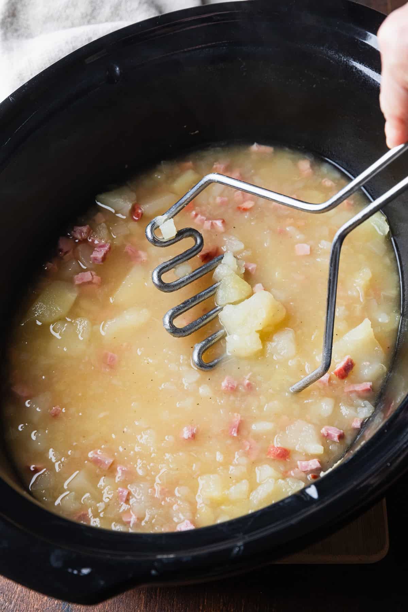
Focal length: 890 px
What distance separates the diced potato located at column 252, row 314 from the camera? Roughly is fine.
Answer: 453 millimeters
